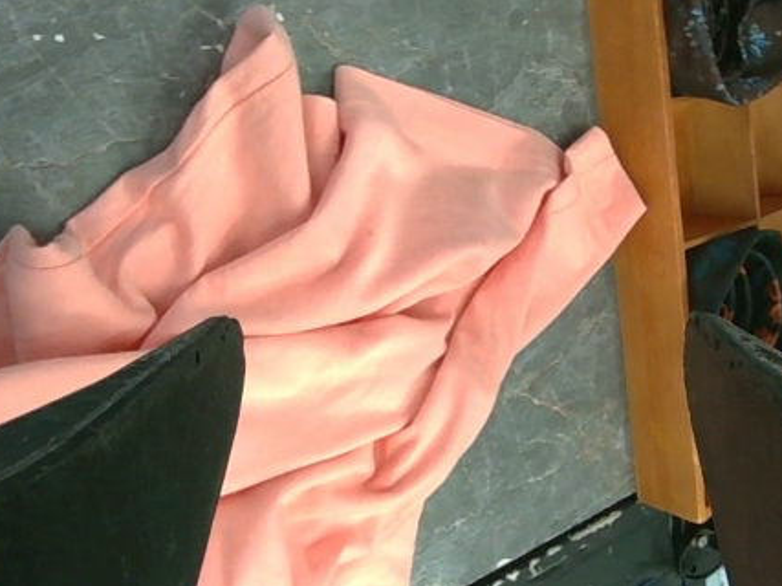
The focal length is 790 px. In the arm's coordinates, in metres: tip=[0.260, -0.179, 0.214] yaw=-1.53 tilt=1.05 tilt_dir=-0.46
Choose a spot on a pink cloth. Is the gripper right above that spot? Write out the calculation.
Pink cloth: pixel (369, 220)
Going straight down, the gripper lands at: (141, 279)
Gap right in the image ≈ 0.091 m
Gap up in the image ≈ 0.021 m
Image right, in the arm's axes = (cos(yaw), sin(yaw)) = (cos(-1.53), sin(-1.53)) = (0.041, -0.999)
Image up, in the arm's axes = (-sin(yaw), cos(yaw)) = (0.999, 0.041)
Move = gap right × image right + gap up × image up = 0.091 × (0.041, -0.999) + 0.021 × (0.999, 0.041) = (0.025, -0.090) m
Goal = tip + move = (0.260, -0.179) + (0.025, -0.090) = (0.285, -0.269) m
Length of the move = √(0.025² + (-0.090)²) = 0.093 m
Lined up (within 0.02 m)? 0.093 ≥ 0.02, so no
